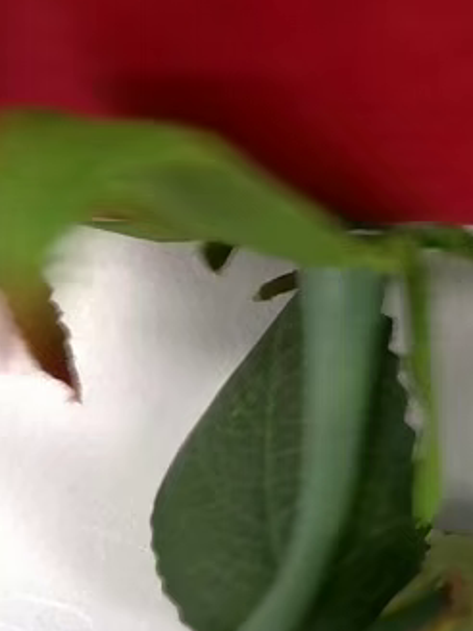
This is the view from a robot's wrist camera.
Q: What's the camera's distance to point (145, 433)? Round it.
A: 4 inches
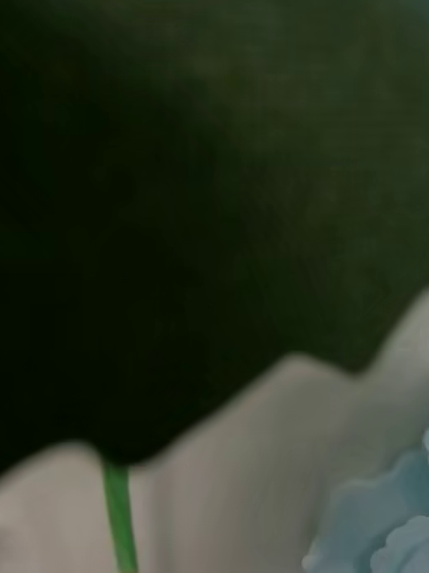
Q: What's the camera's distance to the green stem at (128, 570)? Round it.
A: 5 inches
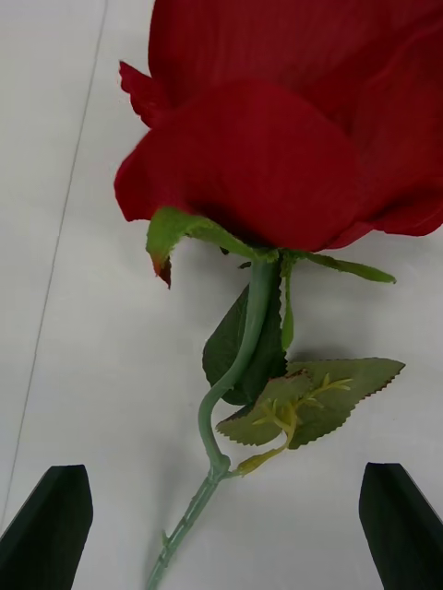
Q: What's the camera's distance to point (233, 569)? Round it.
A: 7 inches
